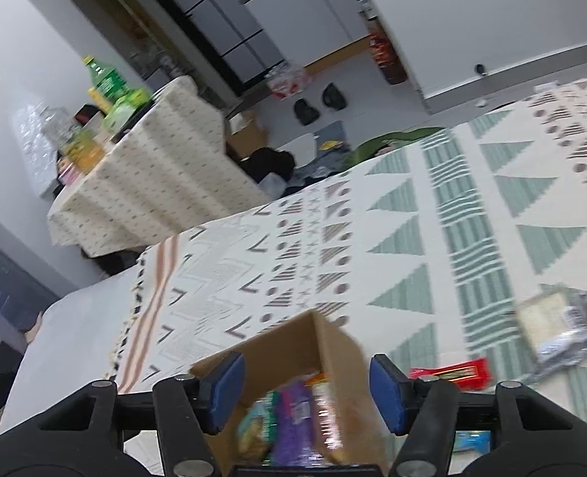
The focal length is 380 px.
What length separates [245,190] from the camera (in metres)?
1.035

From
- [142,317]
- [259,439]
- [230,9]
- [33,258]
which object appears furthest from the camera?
[230,9]

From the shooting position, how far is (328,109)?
204.9cm

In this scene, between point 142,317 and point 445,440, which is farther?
point 142,317

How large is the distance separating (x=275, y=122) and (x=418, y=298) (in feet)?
7.121

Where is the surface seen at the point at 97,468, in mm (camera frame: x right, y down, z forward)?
(-34, 38, 49)

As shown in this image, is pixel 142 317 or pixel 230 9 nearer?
pixel 142 317

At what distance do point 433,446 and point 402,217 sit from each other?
1.482 feet

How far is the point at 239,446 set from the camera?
1.103ft

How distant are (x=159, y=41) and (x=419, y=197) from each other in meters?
3.234

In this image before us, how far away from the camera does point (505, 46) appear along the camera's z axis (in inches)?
46.75

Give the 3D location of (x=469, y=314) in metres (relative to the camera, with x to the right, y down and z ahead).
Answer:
(0.173, 0.072, 0.339)

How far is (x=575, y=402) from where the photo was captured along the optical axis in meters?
0.217

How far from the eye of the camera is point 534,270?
319 mm

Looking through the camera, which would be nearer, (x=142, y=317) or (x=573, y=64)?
(x=142, y=317)

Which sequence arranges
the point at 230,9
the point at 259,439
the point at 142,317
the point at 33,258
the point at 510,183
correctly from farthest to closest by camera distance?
the point at 230,9
the point at 33,258
the point at 142,317
the point at 510,183
the point at 259,439

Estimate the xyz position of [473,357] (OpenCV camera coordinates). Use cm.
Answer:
(16.5, 10.6, 30.6)

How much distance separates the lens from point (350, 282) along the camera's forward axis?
461mm

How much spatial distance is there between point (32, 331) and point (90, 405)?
1494 mm

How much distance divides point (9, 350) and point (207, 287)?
8.264ft

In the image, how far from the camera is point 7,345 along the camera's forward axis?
2139 mm

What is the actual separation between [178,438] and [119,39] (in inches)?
137.88

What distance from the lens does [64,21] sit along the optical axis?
1351 millimetres
